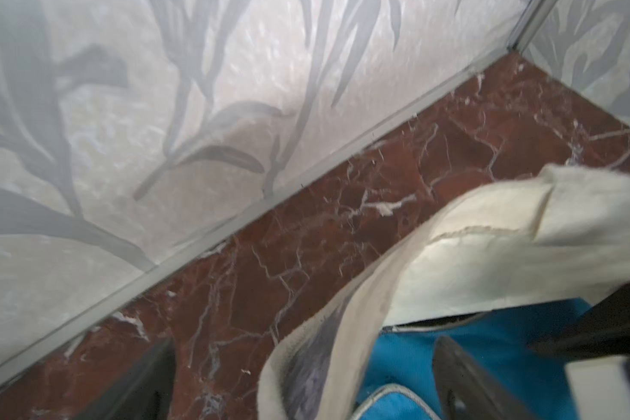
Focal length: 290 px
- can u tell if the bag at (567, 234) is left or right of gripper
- Right, that's it.
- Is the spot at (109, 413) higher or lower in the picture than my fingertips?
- The spot at (109, 413) is lower in the picture.
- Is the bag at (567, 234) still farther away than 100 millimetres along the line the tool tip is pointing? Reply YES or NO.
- NO
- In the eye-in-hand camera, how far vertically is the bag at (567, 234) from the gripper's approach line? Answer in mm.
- Moving 3 millimetres up aligns it.
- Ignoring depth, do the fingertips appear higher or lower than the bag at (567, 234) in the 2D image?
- The fingertips are lower in the 2D image.
